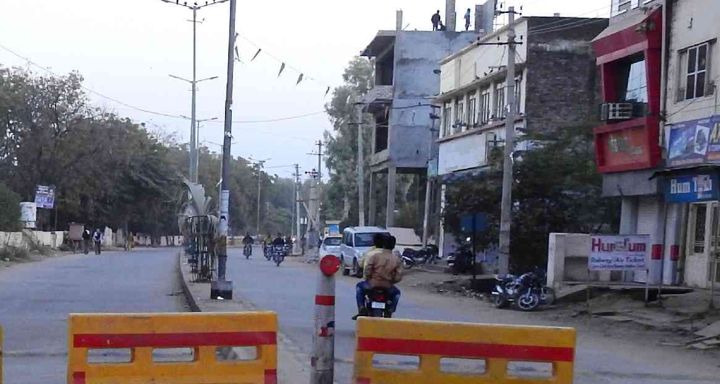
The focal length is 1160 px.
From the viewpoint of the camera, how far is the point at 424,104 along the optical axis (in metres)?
59.7

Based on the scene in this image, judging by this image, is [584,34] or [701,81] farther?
[584,34]

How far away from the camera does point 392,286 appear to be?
13.8 meters

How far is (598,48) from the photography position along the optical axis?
33208 millimetres

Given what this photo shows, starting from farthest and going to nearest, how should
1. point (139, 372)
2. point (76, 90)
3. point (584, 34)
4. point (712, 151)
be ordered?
1. point (76, 90)
2. point (584, 34)
3. point (712, 151)
4. point (139, 372)

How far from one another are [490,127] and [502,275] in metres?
15.9

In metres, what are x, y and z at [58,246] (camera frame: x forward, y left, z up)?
(73.41, 19.59, -3.53)

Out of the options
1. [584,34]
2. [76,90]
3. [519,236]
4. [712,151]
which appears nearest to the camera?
[712,151]

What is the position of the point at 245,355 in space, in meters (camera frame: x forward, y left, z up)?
(8.87, 0.88, -1.27)

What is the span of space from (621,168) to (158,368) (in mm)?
24779

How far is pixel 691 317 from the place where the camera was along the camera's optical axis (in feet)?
73.1

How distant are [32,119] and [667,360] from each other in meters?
60.3

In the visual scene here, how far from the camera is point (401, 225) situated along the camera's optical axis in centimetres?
6509

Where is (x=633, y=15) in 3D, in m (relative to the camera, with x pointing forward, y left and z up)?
(31.17, -6.94, 4.53)

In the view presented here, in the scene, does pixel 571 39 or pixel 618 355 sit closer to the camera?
pixel 618 355

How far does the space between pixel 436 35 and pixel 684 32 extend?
35408mm

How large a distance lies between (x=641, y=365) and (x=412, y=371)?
894cm

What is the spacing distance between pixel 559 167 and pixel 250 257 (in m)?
30.8

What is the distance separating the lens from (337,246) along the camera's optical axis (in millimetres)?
43229

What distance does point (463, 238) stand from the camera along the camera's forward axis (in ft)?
131

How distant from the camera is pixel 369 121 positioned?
74.2m

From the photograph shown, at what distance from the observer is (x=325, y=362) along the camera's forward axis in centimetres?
914

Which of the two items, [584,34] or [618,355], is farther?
[584,34]
